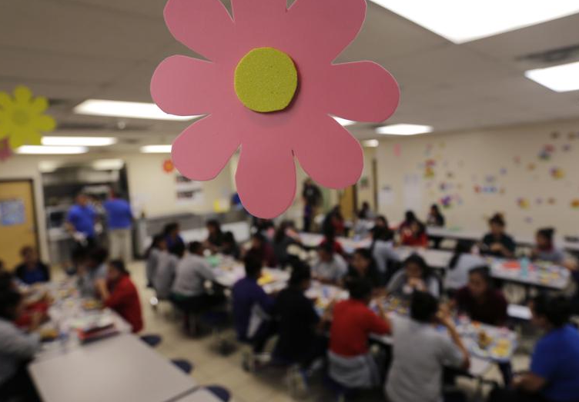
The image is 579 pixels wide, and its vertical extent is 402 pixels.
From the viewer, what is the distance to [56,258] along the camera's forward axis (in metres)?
8.28

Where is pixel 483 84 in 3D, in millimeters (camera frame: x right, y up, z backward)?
(1742, 1053, -3314)

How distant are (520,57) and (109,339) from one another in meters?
3.67

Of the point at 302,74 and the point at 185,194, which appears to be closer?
the point at 302,74

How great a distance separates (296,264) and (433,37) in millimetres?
2428

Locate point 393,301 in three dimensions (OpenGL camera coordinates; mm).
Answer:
(1003, -977, -3559)

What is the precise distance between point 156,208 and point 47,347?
6801mm

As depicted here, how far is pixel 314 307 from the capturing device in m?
3.33

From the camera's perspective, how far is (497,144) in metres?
7.42

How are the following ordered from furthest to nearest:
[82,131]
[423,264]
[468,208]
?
[468,208], [82,131], [423,264]

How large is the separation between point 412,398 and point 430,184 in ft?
22.8

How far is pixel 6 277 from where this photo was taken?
3474 millimetres

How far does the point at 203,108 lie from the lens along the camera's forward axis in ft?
2.40

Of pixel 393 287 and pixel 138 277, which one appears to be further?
pixel 138 277

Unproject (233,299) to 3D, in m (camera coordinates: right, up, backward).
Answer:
(-0.55, -0.98, -3.64)

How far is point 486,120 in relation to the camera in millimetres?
6153

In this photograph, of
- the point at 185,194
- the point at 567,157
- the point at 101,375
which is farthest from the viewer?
the point at 185,194

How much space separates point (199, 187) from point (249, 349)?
21.1 feet

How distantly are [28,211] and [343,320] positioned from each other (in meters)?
8.13

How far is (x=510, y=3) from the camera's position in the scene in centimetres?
169

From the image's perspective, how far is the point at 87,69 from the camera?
7.67ft

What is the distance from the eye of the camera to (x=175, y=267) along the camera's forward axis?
4782 mm

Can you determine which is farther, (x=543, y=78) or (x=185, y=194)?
(x=185, y=194)
